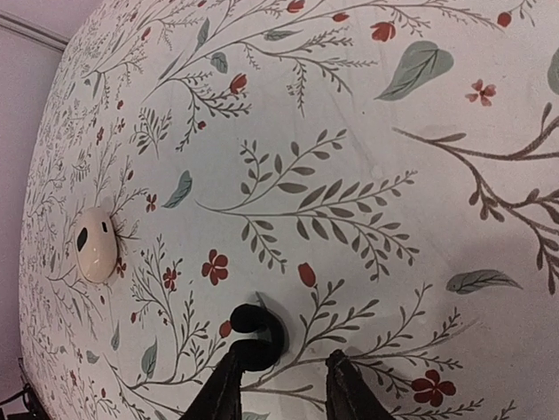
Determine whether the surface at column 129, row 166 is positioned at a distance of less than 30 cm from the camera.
yes

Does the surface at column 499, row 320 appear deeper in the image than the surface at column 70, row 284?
no

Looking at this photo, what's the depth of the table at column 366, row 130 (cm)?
10.7 cm or so.

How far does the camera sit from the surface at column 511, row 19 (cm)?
About 7.7 cm.

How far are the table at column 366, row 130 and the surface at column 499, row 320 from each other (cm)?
It's about 8.1 cm.

